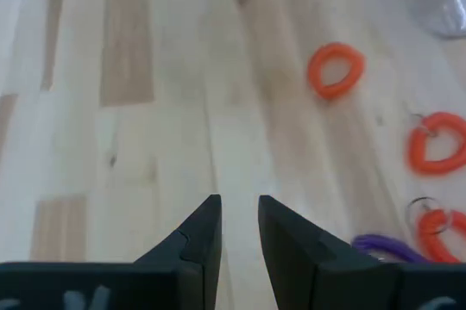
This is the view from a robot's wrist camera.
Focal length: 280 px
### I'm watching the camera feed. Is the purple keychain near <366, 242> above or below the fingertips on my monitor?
Below

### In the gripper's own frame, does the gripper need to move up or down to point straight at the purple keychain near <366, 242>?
Down

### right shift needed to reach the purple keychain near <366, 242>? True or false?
True

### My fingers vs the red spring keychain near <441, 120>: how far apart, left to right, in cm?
17 centimetres right

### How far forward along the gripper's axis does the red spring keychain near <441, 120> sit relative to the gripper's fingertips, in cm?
12 centimetres

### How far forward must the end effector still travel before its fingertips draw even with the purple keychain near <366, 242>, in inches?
2 inches

